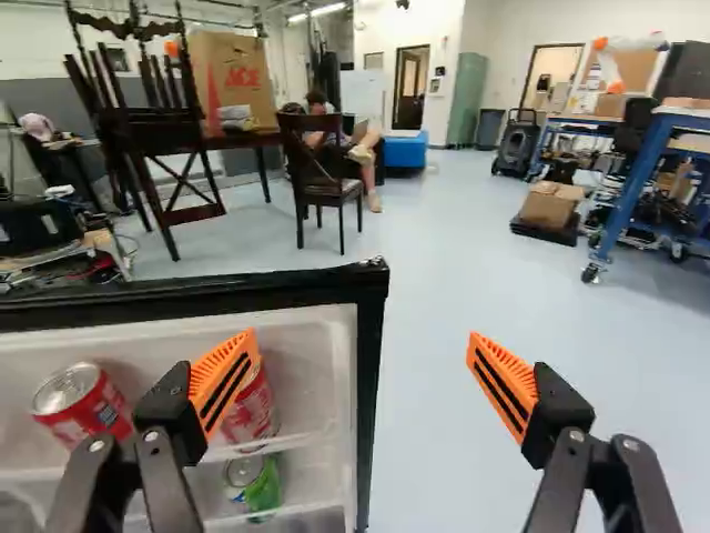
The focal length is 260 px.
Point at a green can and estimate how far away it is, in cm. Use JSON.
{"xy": [252, 485], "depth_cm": 32.0}
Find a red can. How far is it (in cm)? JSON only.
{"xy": [78, 402], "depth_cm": 21.3}
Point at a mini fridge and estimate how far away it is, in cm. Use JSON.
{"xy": [316, 319], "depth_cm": 24.7}
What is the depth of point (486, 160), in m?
5.75
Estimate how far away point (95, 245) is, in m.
1.26
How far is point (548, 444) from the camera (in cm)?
10.6
